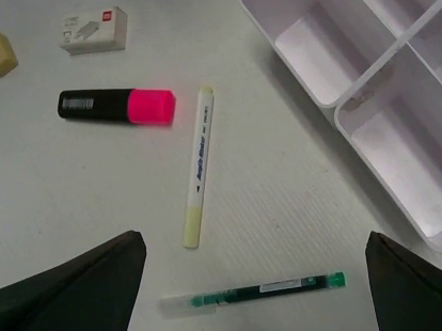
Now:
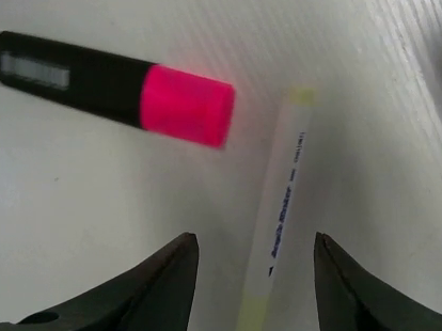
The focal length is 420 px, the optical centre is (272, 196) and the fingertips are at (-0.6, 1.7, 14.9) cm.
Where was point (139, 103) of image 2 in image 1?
[126, 109]
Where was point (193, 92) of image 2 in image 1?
[151, 96]
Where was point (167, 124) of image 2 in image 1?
[140, 117]
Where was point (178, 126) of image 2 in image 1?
[145, 115]
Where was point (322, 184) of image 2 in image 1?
[221, 132]
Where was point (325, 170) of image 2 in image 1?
[224, 128]
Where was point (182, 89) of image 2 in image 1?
[146, 96]
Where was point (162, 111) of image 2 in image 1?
[138, 110]
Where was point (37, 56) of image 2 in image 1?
[79, 96]
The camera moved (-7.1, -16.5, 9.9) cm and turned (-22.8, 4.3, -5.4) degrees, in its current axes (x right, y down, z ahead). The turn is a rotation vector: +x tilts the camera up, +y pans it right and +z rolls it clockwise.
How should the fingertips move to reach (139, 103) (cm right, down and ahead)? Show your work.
In image 1: (126, 109)
Lens distortion: small
With the camera's turn undone = (126, 109) rotated by (22.8, -4.3, 5.4) degrees = (76, -119)
Shift in y = -119 - 103 = -222 px
Pixels from centre = -119 - 196 = -315 px
Depth = (focal length · move down - pixels from centre · move ahead) / shift = (420 · (-16.5) - (-315) · 9.9) / (-222) = (-6930 - (-3118.5)) / (-222) = -3811.5 / (-222) = 17.2 cm
Right of the camera = (x - centre x) · depth / focal length = (139 - 272) · 17.2 / 420 = -5.4 cm
Down from the camera = (y - centre y) · depth / focal length = (103 - 196) · 17.2 / 420 = -3.8 cm
From the fingertips = (right, down, depth) - fingertips = (-5.4, -3.8, 17.2) - (-0.6, 1.7, 14.9) = (-4.8, -5.5, 2.3) cm
Between the fingers? no
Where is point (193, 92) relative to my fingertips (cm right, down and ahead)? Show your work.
In image 1: (151, 96)
Lens distortion: small
With the camera's turn undone = (151, 96) rotated by (22.8, -4.3, 5.4) degrees = (107, -134)
Shift in y = -134 - 92 = -226 px
Pixels from centre = -134 - 196 = -330 px
Depth = (focal length · move down - pixels from centre · move ahead) / shift = (420 · (-16.5) - (-330) · 9.9) / (-226) = (-6930 - (-3267)) / (-226) = -3663 / (-226) = 16.2 cm
Right of the camera = (x - centre x) · depth / focal length = (193 - 272) · 16.2 / 420 = -3.0 cm
Down from the camera = (y - centre y) · depth / focal length = (92 - 196) · 16.2 / 420 = -4.0 cm
From the fingertips = (right, down, depth) - fingertips = (-3.0, -4.0, 16.2) - (-0.6, 1.7, 14.9) = (-2.4, -5.7, 1.3) cm
Between the fingers? no
